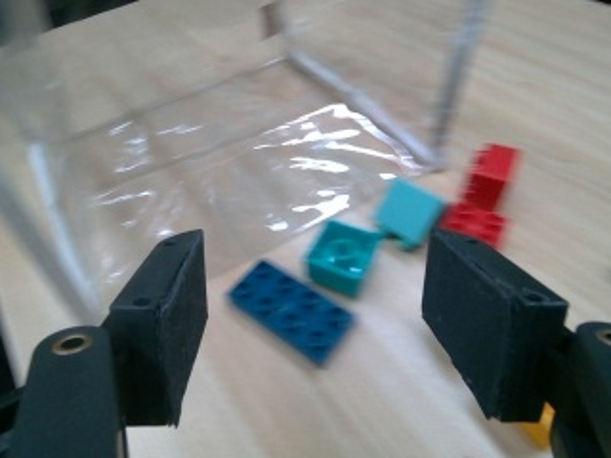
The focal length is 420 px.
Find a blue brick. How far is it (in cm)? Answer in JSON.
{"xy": [306, 319], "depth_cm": 20.9}
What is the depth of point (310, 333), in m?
0.204
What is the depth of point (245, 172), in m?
0.297
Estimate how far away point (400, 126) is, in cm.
31.1
